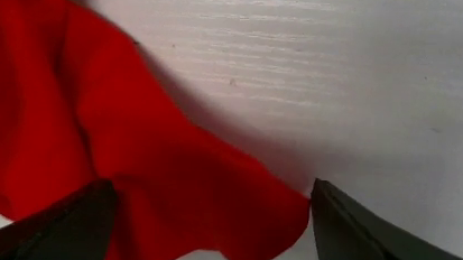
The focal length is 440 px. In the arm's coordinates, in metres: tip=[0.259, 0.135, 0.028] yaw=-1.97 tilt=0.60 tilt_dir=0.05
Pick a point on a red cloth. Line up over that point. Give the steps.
Red cloth: at (15, 95)
Where the gripper would land: (212, 191)
Offset right in the image ≈ -0.064 m
Offset up in the image ≈ 0.031 m
Image right, in the arm's axes = (cos(yaw), sin(yaw)) = (cos(-1.97), sin(-1.97)) = (-0.389, -0.921)
Image up, in the arm's axes = (-sin(yaw), cos(yaw)) = (0.921, -0.389)
Move = offset right × image right + offset up × image up = -0.064 × (-0.389, -0.921) + 0.031 × (0.921, -0.389) = (0.053, 0.047) m
New position = tip + move = (0.259, 0.135) + (0.053, 0.047) = (0.312, 0.182) m
Length of the move = √(0.053² + 0.047²) = 0.071 m
Lined up already (within 0.02 m)? 0.071 ≥ 0.02, so no
